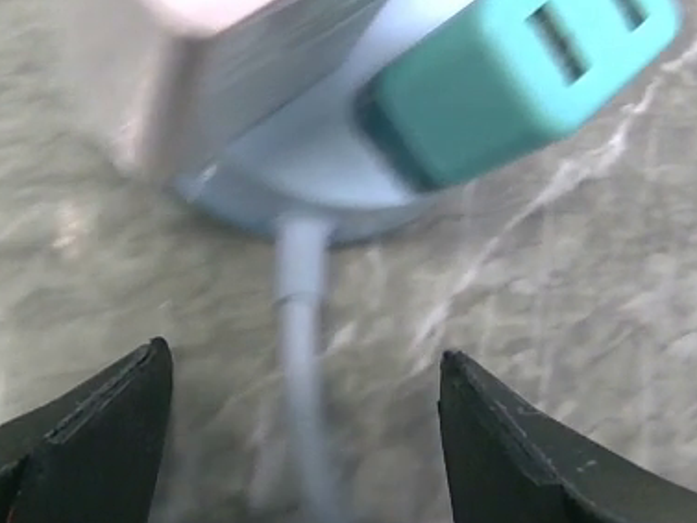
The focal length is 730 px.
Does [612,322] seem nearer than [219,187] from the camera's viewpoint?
No

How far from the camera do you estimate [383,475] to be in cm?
16.6

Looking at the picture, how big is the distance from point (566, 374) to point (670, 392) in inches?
1.39

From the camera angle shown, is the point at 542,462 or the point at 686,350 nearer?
the point at 542,462

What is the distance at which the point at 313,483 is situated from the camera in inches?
6.29

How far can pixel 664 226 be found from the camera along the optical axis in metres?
0.216

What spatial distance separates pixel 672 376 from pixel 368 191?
0.375 feet

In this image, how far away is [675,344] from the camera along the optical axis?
20.8 centimetres

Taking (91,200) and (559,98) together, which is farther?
(91,200)

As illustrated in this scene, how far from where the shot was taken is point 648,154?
22.1cm

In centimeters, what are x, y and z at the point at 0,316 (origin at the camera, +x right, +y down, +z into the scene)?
(-7.0, 1.1, 14.3)

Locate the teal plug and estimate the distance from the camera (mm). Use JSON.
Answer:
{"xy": [520, 52], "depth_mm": 108}

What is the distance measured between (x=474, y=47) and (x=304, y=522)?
4.13 inches

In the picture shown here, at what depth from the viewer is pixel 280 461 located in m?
0.158

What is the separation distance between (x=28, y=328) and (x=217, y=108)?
0.068 m

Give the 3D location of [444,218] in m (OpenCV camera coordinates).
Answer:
(0.025, -0.011, 0.188)

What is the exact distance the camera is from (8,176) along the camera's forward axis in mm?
150

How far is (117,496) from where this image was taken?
112mm
